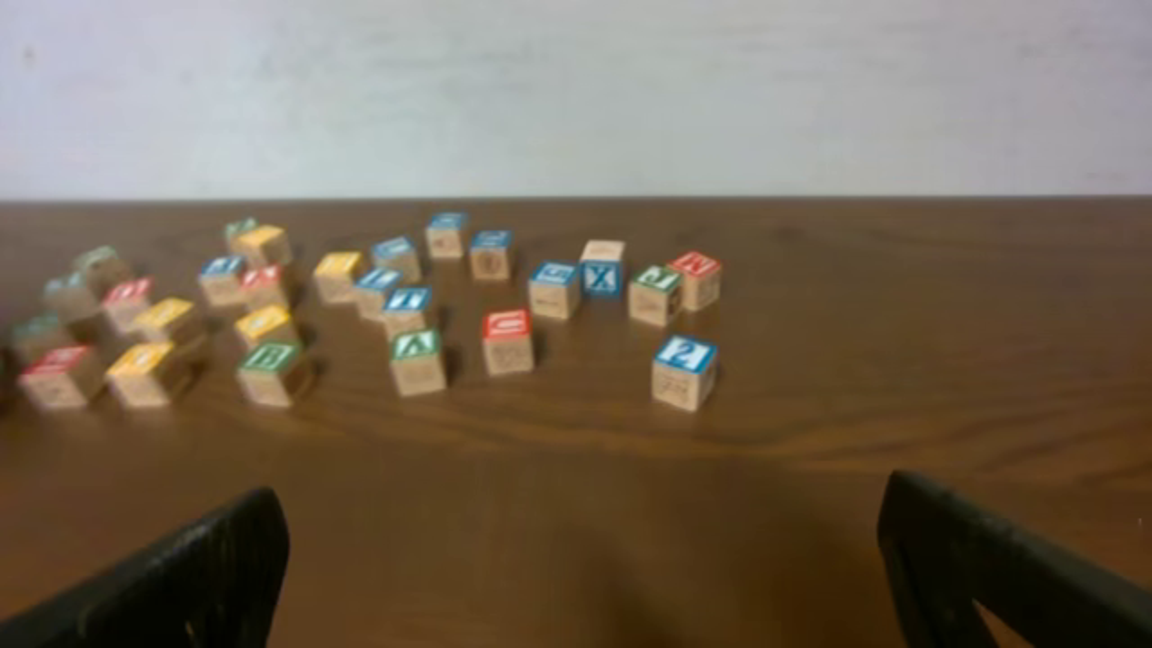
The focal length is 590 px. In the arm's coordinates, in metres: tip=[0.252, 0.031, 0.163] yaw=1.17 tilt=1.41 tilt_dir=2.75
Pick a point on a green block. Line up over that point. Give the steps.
Green block: pixel (414, 344)
Going straight down, the gripper lands: below the picture
Offset right in the picture ≈ -0.112 m
Offset up in the picture ≈ 0.240 m
Picture right, in the arm's axes = (cos(yaw), sin(yaw)) = (cos(1.17), sin(1.17)) = (0.390, 0.921)
Picture up, in the arm's axes = (-sin(yaw), cos(yaw)) = (-0.921, 0.390)
Move = offset right · picture right + offset up · picture up = -0.112 · (0.390, 0.921) + 0.240 · (-0.921, 0.390) = (-0.265, -0.010) m
Goal = tip + move = (0.252, 0.031) + (-0.265, -0.010) = (-0.013, 0.021) m
Length of the move = √((-0.265)² + (-0.010)²) = 0.265 m
Already lined up (within 0.02 m)? 0.265 ≥ 0.02, so no
